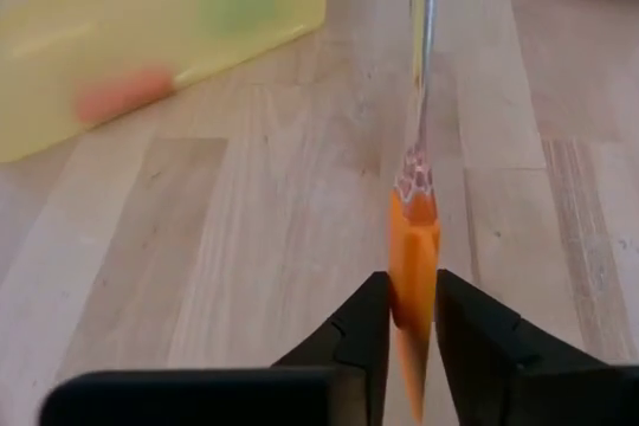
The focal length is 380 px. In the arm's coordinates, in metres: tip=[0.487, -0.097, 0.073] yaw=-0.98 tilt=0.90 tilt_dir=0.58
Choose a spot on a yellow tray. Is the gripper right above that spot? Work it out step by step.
Yellow tray: pixel (91, 57)
Going straight down, the gripper lands at: (408, 284)
Gap right in the image ≈ -0.177 m
Gap up in the image ≈ 0.157 m
Image right, in the arm's axes = (cos(yaw), sin(yaw)) = (cos(-0.98), sin(-0.98)) = (0.557, -0.830)
Image up, in the arm's axes = (-sin(yaw), cos(yaw)) = (0.830, 0.557)
Move = gap right × image right + gap up × image up = -0.177 × (0.557, -0.830) + 0.157 × (0.830, 0.557) = (0.032, 0.234) m
Goal = tip + move = (0.487, -0.097) + (0.032, 0.234) = (0.519, 0.137) m
Distance to move = √(0.032² + 0.234²) = 0.236 m
Lined up (within 0.02 m)? 0.236 ≥ 0.02, so no
